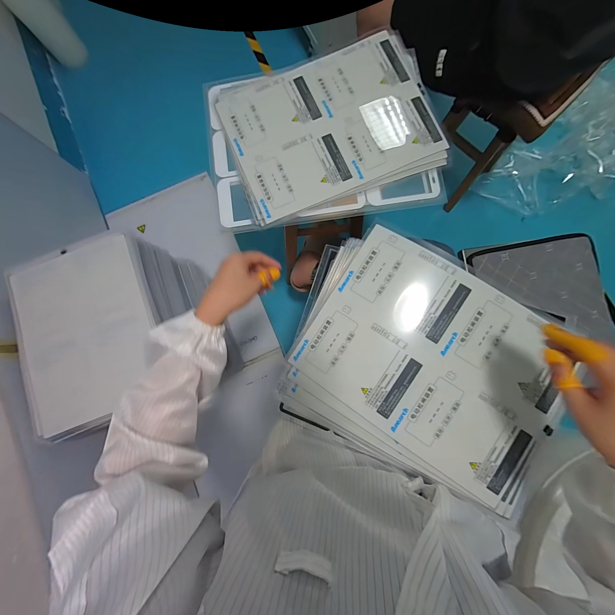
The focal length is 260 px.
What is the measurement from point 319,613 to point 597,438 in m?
0.291

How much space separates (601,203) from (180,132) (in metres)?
2.425

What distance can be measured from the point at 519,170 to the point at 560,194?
0.199 m

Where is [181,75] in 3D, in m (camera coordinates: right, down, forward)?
(-0.822, -1.509, 1.688)

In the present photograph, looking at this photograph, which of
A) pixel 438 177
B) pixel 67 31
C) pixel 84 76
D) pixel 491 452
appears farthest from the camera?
pixel 84 76

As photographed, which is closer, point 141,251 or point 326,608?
point 326,608

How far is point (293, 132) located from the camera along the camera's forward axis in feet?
1.606

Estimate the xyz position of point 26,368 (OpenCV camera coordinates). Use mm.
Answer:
(-641, 139, 591)

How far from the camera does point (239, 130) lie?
49.7 centimetres

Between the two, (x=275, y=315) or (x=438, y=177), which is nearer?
(x=438, y=177)

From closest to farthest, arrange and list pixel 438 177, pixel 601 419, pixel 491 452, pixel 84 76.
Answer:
pixel 601 419 < pixel 491 452 < pixel 438 177 < pixel 84 76

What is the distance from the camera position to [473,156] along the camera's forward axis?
33.69 inches

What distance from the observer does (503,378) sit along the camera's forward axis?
0.384 metres

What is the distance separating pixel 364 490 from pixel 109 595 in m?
0.232

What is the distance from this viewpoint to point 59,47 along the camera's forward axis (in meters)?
1.264

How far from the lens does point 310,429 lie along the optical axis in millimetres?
422

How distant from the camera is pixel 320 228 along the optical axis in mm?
783

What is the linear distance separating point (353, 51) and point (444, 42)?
0.802ft

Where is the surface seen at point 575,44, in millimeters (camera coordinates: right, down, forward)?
(479, -471, 464)

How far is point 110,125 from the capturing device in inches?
58.69

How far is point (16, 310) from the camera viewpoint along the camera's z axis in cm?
60.0

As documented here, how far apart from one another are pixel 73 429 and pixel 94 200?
1.189 meters

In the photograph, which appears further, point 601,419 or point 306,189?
point 306,189
